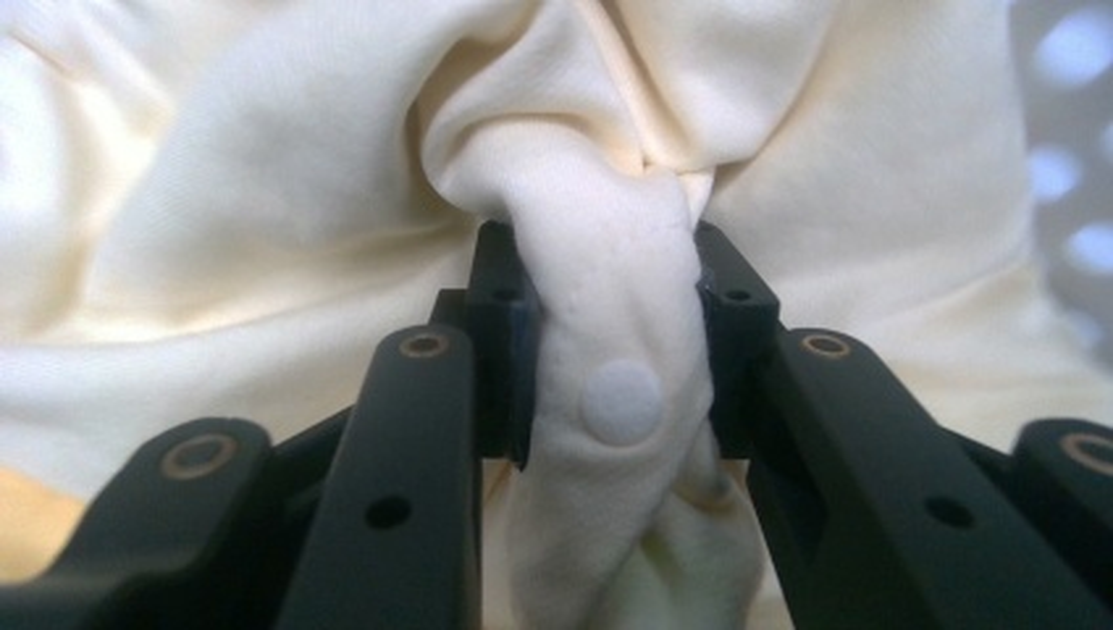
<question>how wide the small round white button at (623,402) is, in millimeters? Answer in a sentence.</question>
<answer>To grasp the small round white button at (623,402), the gripper must open about 11 millimeters.</answer>
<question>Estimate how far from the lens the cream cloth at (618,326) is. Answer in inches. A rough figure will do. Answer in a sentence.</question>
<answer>The depth of the cream cloth at (618,326) is 3 inches.</answer>
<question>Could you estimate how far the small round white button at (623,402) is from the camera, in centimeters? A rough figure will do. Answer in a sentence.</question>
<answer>The camera is separated from the small round white button at (623,402) by 8 centimeters.</answer>
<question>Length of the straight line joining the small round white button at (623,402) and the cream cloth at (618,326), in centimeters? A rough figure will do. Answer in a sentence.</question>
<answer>distance from the small round white button at (623,402) to the cream cloth at (618,326) is roughly 1 centimeter</answer>
